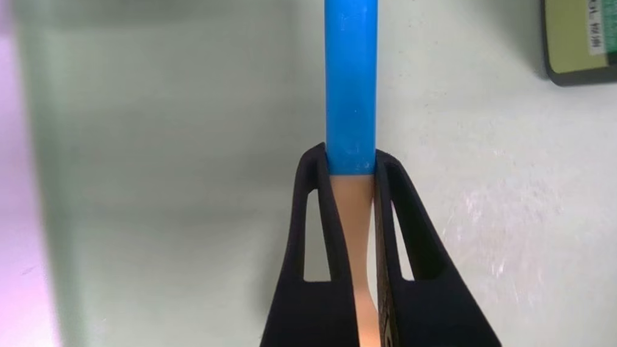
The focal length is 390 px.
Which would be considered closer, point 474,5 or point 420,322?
point 420,322

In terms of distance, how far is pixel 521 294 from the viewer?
173 millimetres

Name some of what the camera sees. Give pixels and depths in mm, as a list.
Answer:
- spoon (351,63): 120 mm

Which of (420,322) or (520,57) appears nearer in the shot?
(420,322)

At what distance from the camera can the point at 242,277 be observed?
18.1cm

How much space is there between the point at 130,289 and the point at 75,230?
0.120ft

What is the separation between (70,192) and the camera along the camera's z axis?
0.180 m

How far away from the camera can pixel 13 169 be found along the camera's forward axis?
182mm

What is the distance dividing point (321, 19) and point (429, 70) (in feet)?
0.163

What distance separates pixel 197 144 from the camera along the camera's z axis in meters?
0.173

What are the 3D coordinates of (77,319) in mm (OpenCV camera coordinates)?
(-111, 71, 191)

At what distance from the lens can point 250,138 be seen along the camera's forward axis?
6.75 inches

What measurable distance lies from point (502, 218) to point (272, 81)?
0.116m

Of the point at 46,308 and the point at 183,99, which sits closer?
the point at 183,99

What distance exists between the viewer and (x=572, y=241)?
16.9 centimetres

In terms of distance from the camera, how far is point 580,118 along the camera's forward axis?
0.161 metres

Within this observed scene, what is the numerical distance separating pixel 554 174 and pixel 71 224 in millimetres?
217

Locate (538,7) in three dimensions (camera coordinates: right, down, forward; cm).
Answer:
(9.4, -6.8, 15.6)
